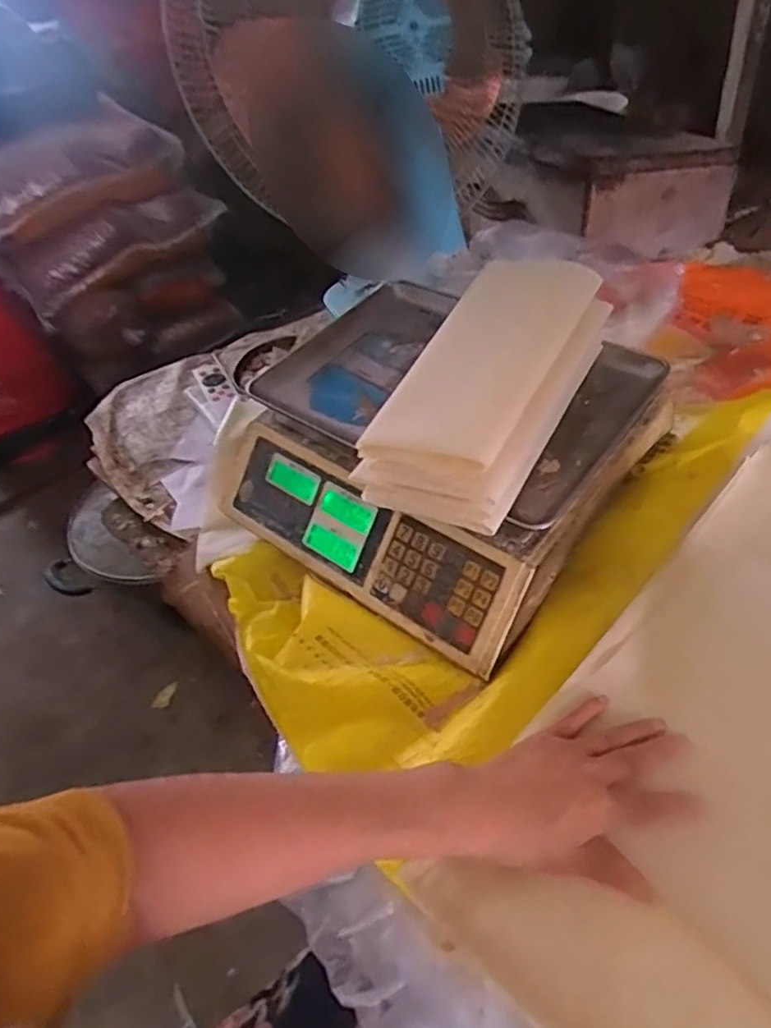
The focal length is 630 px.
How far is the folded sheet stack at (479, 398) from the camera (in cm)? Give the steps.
Edges: (559, 259), (414, 515)
Actual span ≈ 24.2 cm
Span in pixels = √((559 - 414)² + (515 - 259)²) = 294 px
Distance = focal length × actual span / span in pixels = 630 × 24.2 / 294 = 51.9 cm
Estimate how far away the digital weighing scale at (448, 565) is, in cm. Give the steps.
Edges: (262, 373), (561, 571)
Actual span ≈ 33.9 cm
Span in pixels = √((561 - 262)² + (571 - 373)²) = 359 px
Distance = focal length × actual span / span in pixels = 630 × 33.9 / 359 = 59.5 cm
